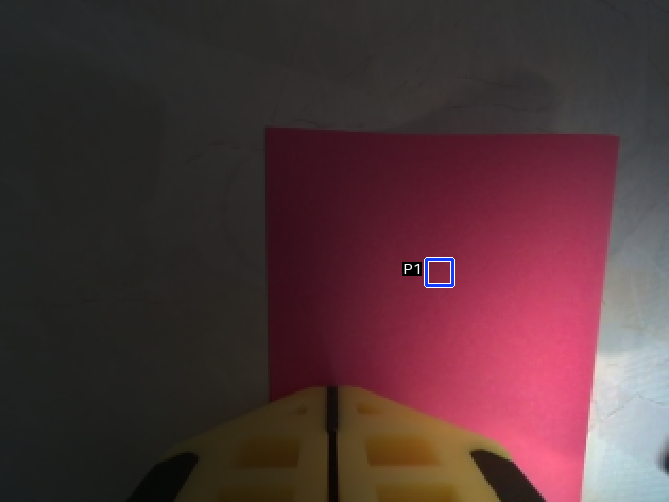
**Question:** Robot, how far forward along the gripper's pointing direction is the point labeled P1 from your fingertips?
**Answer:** 0.017 metres

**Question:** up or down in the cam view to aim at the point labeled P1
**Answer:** up

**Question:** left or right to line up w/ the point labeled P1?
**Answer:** right

